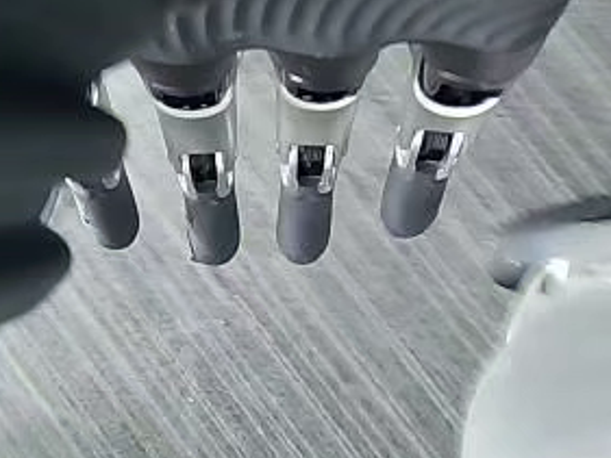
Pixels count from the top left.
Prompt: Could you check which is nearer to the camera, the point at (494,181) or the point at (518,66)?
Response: the point at (518,66)

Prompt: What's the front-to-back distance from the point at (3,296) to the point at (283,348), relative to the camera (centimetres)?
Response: 64.7 cm

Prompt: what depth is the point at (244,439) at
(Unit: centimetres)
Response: 74.2 cm

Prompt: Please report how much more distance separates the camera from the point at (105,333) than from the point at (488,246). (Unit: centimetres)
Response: 18.2 cm

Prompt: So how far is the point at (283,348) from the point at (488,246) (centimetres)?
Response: 22.8 cm

